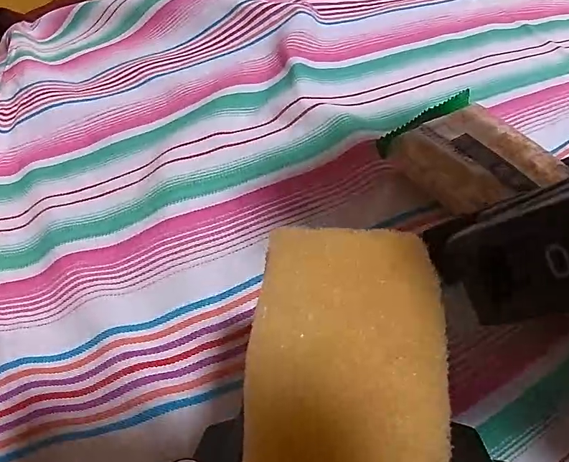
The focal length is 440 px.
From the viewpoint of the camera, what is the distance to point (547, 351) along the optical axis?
0.120 meters

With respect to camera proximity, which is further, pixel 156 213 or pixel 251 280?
pixel 156 213

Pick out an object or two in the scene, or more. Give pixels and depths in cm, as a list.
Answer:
- yellow sponge (341,394): 6.8 cm
- packet (478,157): 14.8 cm
- striped cloth (135,171): 18.8 cm

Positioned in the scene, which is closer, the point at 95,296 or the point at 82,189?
the point at 95,296

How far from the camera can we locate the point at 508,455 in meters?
0.102

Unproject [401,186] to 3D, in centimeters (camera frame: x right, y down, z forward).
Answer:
(4.5, -1.8, 16.8)

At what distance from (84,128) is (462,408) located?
0.699ft

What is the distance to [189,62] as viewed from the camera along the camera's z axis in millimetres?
239

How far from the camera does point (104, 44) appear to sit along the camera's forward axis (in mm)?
267

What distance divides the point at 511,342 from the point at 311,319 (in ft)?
0.276

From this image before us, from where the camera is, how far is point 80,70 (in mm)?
249

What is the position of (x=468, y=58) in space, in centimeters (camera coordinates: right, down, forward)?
(10.4, -10.3, 22.8)

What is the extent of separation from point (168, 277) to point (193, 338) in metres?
0.026

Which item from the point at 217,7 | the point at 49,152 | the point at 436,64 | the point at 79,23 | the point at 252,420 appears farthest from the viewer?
the point at 79,23

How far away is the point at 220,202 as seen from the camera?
171 mm

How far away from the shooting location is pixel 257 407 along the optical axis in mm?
68

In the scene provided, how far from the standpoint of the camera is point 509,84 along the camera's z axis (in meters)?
0.212

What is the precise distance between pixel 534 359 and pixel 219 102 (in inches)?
6.99
